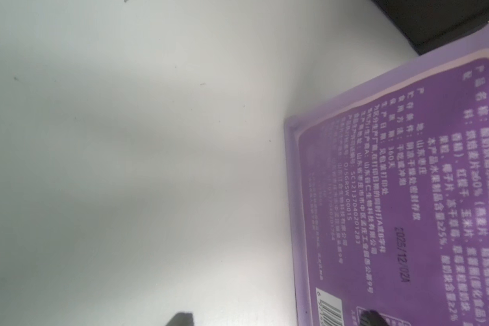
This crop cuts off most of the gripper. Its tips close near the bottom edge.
Are you pointing at the lilac pouch closely enough that the miss is under 2 inches? -> no
How far forward is the lilac pouch, measured from the fingertips along where the gripper points? -> 0.9 inches
